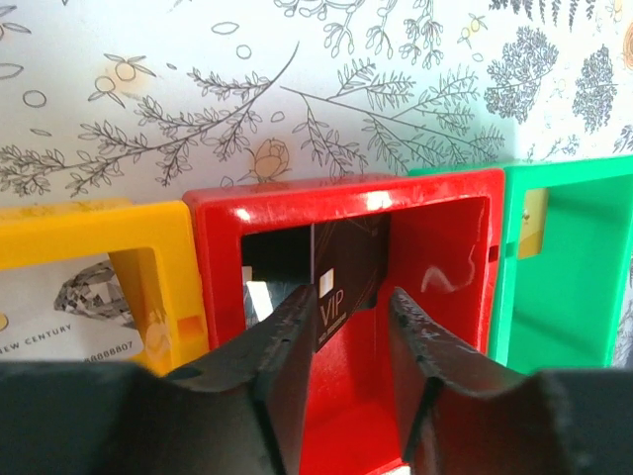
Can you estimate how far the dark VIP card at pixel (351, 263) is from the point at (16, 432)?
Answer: about 164 mm
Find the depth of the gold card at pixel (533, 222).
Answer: about 256 mm
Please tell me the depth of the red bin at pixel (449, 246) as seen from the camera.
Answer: about 182 mm
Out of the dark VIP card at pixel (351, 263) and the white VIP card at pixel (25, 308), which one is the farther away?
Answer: the dark VIP card
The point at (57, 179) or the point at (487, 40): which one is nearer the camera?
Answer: the point at (57, 179)
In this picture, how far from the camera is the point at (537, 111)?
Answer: about 279 mm
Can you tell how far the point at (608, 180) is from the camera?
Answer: about 226 mm
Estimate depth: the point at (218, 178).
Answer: about 193 mm
